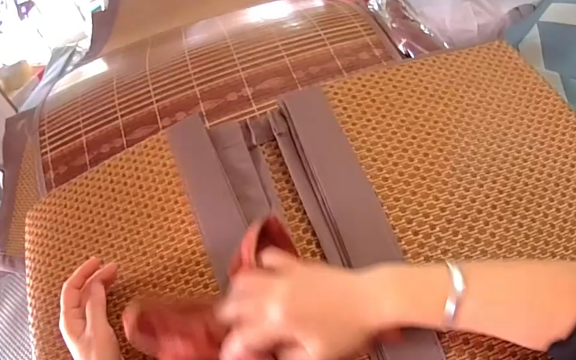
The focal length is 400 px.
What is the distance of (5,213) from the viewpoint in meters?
0.535

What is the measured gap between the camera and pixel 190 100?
57.9 cm

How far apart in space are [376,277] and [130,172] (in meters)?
0.337

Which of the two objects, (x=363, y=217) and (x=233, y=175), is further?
(x=233, y=175)

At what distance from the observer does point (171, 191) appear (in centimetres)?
46.9

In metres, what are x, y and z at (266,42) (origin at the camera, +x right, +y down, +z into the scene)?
(-0.036, -0.221, 0.615)

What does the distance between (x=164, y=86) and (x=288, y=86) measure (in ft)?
0.629

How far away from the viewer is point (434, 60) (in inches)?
20.32

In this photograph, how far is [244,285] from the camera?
33.5 centimetres

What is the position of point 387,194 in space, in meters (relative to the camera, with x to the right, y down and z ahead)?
(0.103, 0.014, 0.407)

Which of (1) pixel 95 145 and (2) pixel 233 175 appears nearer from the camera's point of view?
(2) pixel 233 175

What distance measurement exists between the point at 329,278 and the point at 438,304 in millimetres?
93

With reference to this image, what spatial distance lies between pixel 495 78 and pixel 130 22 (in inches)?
28.78

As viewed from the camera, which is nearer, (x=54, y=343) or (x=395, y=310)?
(x=395, y=310)

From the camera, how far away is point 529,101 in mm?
452

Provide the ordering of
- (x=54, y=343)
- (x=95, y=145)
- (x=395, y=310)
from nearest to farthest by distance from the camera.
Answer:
(x=395, y=310)
(x=54, y=343)
(x=95, y=145)

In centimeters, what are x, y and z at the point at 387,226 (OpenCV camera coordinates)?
(9.8, 4.5, 38.4)

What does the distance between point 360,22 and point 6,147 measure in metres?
0.636

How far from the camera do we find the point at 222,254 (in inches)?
15.98

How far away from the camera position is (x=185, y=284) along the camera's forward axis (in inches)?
15.86

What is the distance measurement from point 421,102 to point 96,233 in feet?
1.432

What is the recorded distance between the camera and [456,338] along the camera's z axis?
1.024 ft

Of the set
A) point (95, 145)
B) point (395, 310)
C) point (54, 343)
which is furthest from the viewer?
point (95, 145)
